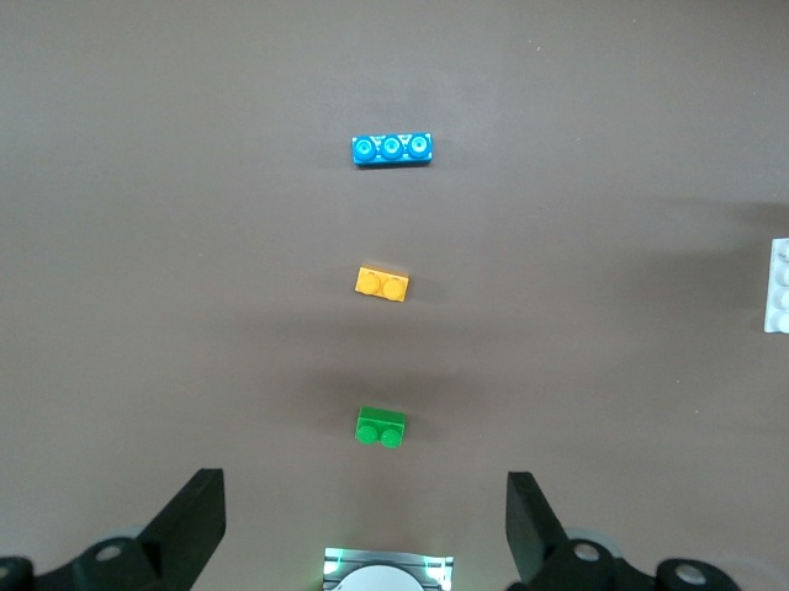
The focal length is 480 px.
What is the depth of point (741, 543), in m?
0.714
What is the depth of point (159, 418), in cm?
68.0
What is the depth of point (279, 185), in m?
0.610
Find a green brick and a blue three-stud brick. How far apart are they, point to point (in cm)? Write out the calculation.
Green brick: at (382, 425), depth: about 63.4 cm
Blue three-stud brick: at (396, 148), depth: about 55.8 cm
Difference in the image plane: about 34.4 cm
Depth difference = 63.4 - 55.8 = 7.6 cm
Distance = sqrt(difference in the image plane^2 + depth difference^2) = sqrt(34.4^2 + 7.6^2) = 35.2 cm
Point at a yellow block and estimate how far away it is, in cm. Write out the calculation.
Location: (374, 282)
Edges: (357, 278), (406, 290)
Apparent size = sqrt((406 - 357)^2 + (290 - 278)^2) = 50 px
Real size: about 6.3 cm
Depth = focal length * real size / apparent size = 480 * 6.3 / 50 = 60.5 cm
